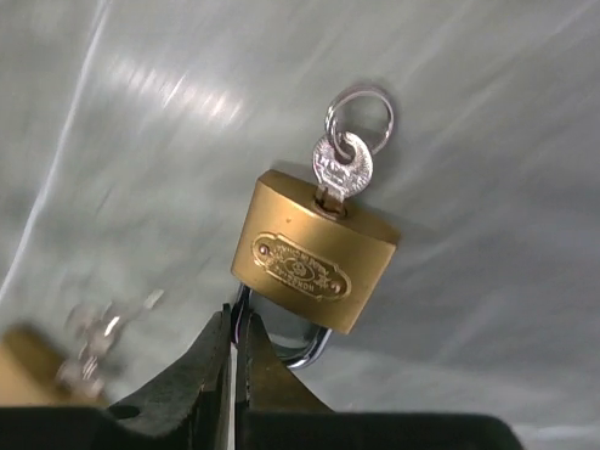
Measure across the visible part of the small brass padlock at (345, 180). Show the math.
Real size ≈ 5.4 cm
Edge pixels: (278, 303), (389, 102)
Apparent size = sqrt((389 - 278)^2 + (303 - 102)^2) = 230 px
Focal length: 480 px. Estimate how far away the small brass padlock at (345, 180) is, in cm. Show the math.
Depth = focal length * real size / apparent size = 480 * 5.4 / 230 = 11.3 cm
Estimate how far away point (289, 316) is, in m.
0.147
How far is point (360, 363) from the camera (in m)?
0.150
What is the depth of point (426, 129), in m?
0.104
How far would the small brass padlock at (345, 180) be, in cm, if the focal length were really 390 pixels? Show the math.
Depth = focal length * real size / apparent size = 390 * 5.4 / 230 = 9.2 cm
